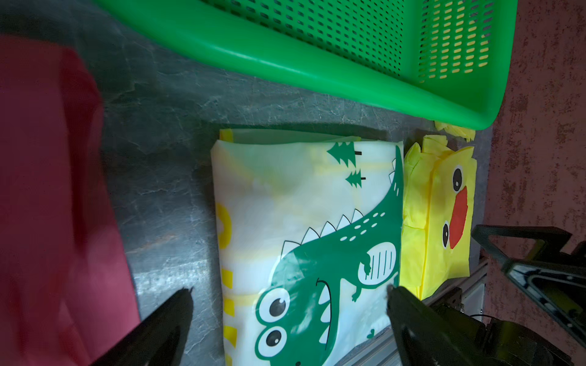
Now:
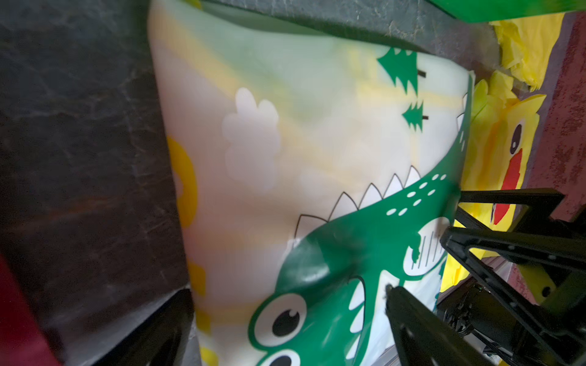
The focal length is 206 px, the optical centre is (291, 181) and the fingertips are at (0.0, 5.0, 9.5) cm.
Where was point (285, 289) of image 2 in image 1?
[276, 285]
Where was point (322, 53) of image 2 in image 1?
[295, 153]
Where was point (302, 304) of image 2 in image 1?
[287, 295]
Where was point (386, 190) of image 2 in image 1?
[338, 225]
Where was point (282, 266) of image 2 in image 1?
[274, 271]
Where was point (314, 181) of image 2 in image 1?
[292, 221]
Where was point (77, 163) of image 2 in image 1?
[164, 215]
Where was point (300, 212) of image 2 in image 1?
[284, 239]
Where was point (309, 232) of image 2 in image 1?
[290, 251]
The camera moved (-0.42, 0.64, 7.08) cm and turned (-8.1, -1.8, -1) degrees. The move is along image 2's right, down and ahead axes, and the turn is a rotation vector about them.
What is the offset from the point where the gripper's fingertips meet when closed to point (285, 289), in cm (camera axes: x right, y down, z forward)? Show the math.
In image 1: (276, 285)
Lens distortion: small, but non-square pixels can throw off triangulation
Depth ≈ 8.4 cm
Right of the camera ≈ -0.2 cm
Down from the camera ≈ 4.2 cm
Offset = (right, down, depth) − fingertips = (-0.2, 4.2, 8.4) − (0.0, 5.0, 9.5) = (-0.2, -0.8, -1.1) cm
Between the fingers? maybe
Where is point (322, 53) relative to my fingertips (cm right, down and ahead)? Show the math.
In image 1: (295, 153)
Lens distortion: small
Without the rotation = (295, 153) rotated by (8.1, 1.8, 1) degrees = (302, 123)
Disparity in y = 123 − 53 = 70 px
Pixels from centre = 123 − 181 = -58 px
Depth = (focal length × move down − pixels from centre × move ahead) / disparity = (206 × 0.64 − (-58) × 7.08) / 70 = (131.84 − (-410.64)) / 70 = 542.48 / 70 = 7.7 cm
Right of the camera ≈ 1.2 cm
Down from the camera ≈ -4.5 cm
Offset = (right, down, depth) − fingertips = (1.2, -4.5, 7.7) − (0.0, 5.0, 9.5) = (1.2, -9.5, -1.8) cm
Between the fingers? no
